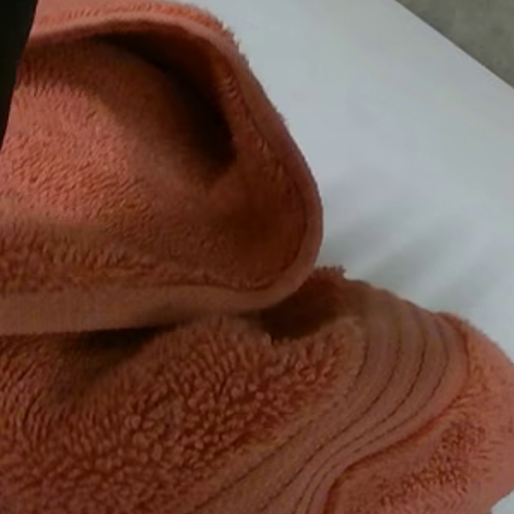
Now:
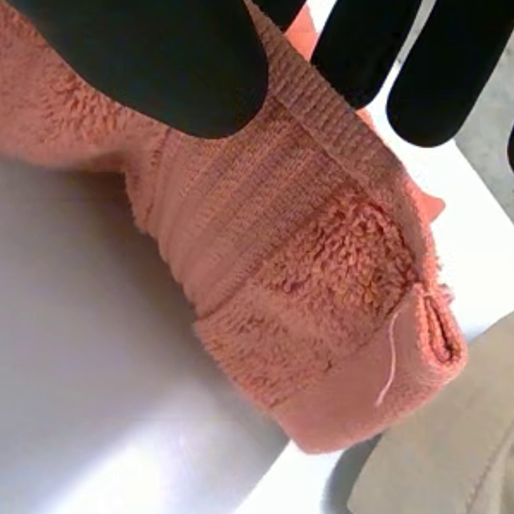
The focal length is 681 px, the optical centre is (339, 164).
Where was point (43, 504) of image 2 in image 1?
out of view
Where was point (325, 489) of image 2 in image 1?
out of view
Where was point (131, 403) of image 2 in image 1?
out of view
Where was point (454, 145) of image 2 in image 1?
out of view
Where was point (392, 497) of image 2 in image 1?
out of view
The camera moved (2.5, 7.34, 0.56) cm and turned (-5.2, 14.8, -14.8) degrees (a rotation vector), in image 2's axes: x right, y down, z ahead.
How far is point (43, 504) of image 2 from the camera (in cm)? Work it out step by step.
Match in image 1: out of view, so can't triangulate
Estimated depth ≈ 15.2 cm
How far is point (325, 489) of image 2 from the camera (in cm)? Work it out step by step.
Match in image 1: out of view, so can't triangulate
Estimated depth ≈ 21.8 cm
